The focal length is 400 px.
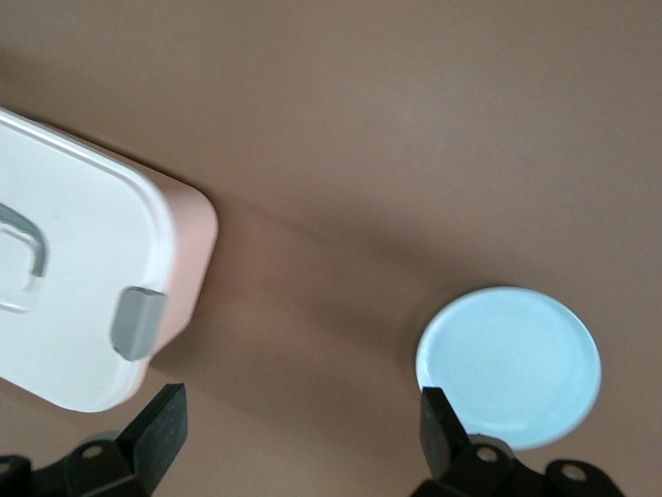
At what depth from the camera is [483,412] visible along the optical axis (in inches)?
17.72

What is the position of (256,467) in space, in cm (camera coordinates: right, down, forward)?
(-10.3, 28.8, 52.7)

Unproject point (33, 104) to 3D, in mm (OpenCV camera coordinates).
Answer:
(-367, -179, 485)

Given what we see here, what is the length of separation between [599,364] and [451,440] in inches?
15.06

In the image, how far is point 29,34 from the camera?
469mm

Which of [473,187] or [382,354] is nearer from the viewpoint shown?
[473,187]

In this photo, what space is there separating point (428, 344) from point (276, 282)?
186 millimetres

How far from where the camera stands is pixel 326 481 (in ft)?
1.677

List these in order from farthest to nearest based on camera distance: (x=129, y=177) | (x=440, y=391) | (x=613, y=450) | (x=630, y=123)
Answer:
(x=613, y=450), (x=630, y=123), (x=129, y=177), (x=440, y=391)

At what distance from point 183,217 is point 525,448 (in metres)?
0.446

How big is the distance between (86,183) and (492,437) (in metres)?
0.470

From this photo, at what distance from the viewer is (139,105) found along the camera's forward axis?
46.0cm

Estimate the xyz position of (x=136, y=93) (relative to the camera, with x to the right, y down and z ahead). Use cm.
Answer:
(-22.8, -18.0, 45.8)

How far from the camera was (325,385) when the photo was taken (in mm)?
485

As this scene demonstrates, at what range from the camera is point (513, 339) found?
16.97 inches

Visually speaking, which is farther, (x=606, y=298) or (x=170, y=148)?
(x=170, y=148)

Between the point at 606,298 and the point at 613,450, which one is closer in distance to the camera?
the point at 606,298

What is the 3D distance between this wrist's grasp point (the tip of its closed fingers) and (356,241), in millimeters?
291

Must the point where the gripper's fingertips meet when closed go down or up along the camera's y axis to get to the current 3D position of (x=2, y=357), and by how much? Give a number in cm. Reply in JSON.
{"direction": "down", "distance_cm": 4.0}

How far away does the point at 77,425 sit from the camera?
57.4cm

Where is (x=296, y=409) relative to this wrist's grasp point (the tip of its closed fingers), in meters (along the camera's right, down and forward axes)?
(-0.036, 0.139, 0.335)

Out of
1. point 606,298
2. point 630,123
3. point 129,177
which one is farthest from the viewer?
point 606,298

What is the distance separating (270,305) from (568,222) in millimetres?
335

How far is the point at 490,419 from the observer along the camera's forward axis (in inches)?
17.68

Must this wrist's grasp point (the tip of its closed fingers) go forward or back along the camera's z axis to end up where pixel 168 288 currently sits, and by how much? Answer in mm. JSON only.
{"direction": "forward", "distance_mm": 172}

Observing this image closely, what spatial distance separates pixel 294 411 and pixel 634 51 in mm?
520

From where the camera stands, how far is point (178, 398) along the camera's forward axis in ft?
0.470
